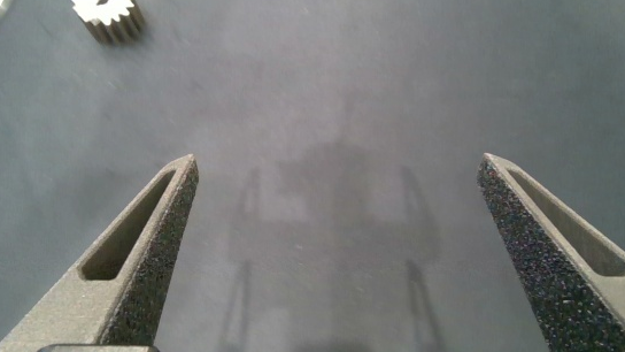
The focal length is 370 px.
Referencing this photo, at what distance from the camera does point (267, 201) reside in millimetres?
240

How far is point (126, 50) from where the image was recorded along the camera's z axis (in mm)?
287

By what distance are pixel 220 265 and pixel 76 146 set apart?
0.13 meters

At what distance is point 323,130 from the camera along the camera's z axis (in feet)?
0.86

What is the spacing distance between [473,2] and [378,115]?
0.14 metres

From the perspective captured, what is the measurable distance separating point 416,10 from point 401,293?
224mm

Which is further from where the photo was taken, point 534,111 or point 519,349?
point 534,111

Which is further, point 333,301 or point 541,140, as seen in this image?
point 541,140

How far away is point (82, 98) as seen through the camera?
269mm

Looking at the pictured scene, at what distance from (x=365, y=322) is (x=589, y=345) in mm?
147

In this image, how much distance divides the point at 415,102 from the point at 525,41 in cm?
10.9

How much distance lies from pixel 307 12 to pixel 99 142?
0.19m

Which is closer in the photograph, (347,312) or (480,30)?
(347,312)

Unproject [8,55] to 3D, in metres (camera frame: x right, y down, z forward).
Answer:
(-0.236, -0.093, 0.284)

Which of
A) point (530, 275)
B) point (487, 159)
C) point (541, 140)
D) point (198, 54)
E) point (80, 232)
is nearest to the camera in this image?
point (530, 275)

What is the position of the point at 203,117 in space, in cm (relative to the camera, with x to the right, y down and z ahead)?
(-7.7, -4.1, 26.3)

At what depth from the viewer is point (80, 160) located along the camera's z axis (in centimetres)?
24.9

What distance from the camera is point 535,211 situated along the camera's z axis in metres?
0.10

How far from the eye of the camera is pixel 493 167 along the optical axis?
116 mm

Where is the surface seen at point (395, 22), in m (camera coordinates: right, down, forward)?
(0.067, -0.123, 0.302)

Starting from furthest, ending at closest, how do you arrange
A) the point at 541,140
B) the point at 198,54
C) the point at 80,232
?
the point at 198,54 → the point at 541,140 → the point at 80,232

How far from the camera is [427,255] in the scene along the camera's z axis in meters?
0.23

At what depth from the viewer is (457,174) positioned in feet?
0.82
